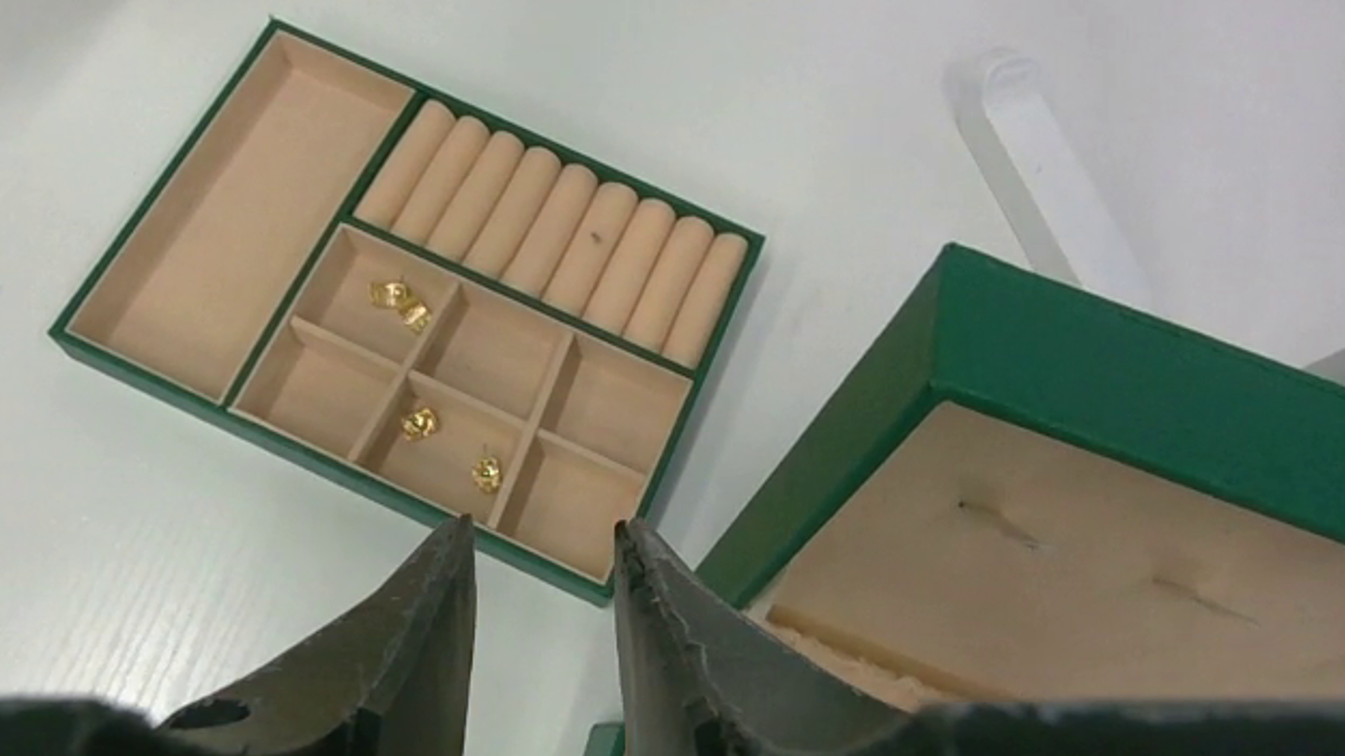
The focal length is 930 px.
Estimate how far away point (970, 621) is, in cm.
20.9
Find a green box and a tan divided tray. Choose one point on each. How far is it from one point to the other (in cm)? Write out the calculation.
Green box: at (1150, 374), depth ≈ 13.3 cm
Tan divided tray: at (215, 224), depth ≈ 36.3 cm
Difference in the image plane ≈ 23.0 cm
Depth difference = 36.3 - 13.3 = 23.0 cm
Distance = √(difference in the image plane² + depth difference²) = √(23.0² + 23.0²) = 32.5 cm
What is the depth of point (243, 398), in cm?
33.0
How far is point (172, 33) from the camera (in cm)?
39.3
